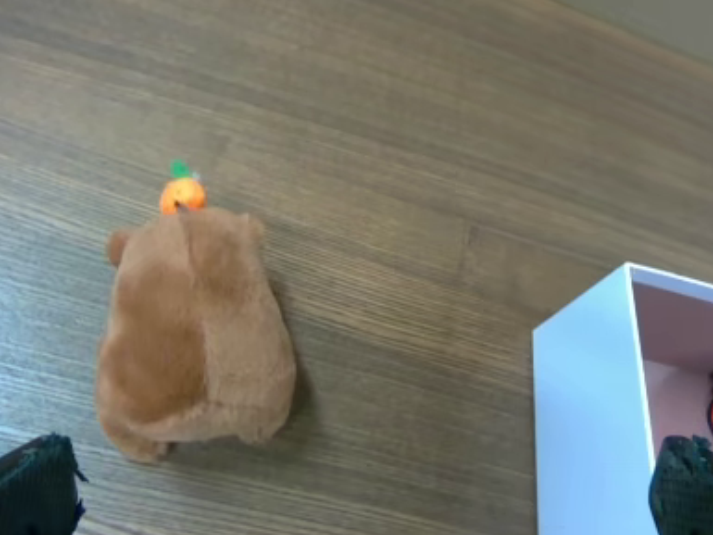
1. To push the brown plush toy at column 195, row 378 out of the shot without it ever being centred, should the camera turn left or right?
Right
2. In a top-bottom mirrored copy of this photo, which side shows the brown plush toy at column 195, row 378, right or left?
Left
